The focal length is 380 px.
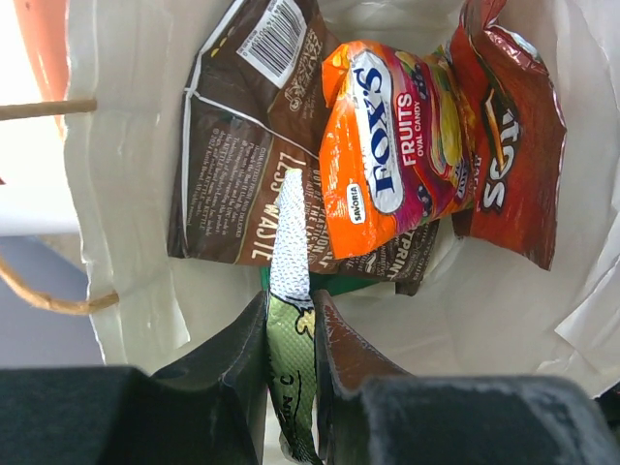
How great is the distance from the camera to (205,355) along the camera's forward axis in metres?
0.09

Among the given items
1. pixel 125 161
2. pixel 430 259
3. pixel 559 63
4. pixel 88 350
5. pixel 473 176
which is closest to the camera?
pixel 125 161

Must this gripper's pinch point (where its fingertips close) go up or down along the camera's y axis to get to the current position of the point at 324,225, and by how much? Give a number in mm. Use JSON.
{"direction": "up", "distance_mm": 32}

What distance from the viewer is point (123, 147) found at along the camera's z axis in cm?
15.0

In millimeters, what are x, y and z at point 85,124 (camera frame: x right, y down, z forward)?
(-80, -39, 130)

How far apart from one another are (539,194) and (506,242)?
0.150ft

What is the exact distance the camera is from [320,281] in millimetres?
344

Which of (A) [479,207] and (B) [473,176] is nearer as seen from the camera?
(A) [479,207]

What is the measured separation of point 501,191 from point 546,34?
0.09m

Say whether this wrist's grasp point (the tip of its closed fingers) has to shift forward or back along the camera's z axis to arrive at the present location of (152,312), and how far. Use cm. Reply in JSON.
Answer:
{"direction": "forward", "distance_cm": 2.2}

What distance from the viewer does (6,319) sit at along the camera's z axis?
0.42 meters

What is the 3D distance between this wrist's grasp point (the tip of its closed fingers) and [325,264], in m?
0.11

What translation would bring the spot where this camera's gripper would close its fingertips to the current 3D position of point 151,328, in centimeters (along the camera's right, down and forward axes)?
(-6.5, 1.7, 2.1)

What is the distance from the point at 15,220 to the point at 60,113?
16.6 cm

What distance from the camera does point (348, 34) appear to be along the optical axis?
0.34m

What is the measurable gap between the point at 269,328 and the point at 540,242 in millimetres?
139

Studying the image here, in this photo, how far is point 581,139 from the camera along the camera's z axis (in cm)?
19.8

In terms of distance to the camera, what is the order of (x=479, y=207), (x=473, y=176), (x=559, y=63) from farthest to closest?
(x=473, y=176)
(x=479, y=207)
(x=559, y=63)

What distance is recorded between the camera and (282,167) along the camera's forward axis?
0.731 ft

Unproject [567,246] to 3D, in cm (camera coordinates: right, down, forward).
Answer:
(12.6, 0.5, 18.7)

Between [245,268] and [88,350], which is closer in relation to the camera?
[245,268]

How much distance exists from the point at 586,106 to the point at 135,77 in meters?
0.22

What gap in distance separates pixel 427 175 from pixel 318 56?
10.5cm

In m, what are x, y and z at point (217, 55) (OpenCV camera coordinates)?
(-0.049, -0.091, 0.189)

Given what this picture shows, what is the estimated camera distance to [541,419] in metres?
0.03

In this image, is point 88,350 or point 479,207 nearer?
point 479,207

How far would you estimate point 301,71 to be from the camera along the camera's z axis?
0.23m
